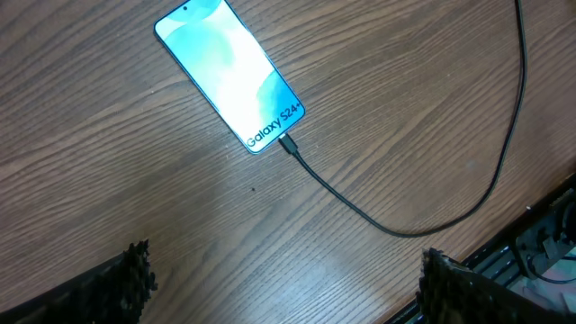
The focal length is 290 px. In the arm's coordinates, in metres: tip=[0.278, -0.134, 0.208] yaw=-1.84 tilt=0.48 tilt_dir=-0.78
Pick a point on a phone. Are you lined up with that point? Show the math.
Phone: at (207, 39)
Where the gripper would land: (235, 186)
Offset right in the image ≈ -0.028 m
Offset up in the image ≈ 0.146 m
Image right, in the arm's axes = (cos(yaw), sin(yaw)) = (cos(-1.84), sin(-1.84)) = (-0.266, -0.964)
Image up, in the arm's axes = (-sin(yaw), cos(yaw)) = (0.964, -0.266)
Move = offset right · image right + offset up · image up = -0.028 · (-0.266, -0.964) + 0.146 · (0.964, -0.266) = (0.148, -0.012) m
Goal = tip + move = (0.278, -0.134) + (0.148, -0.012) = (0.426, -0.146) m
Length of the move = √(0.148² + (-0.012)²) = 0.148 m
Lined up (within 0.02 m)? 0.148 ≥ 0.02, so no
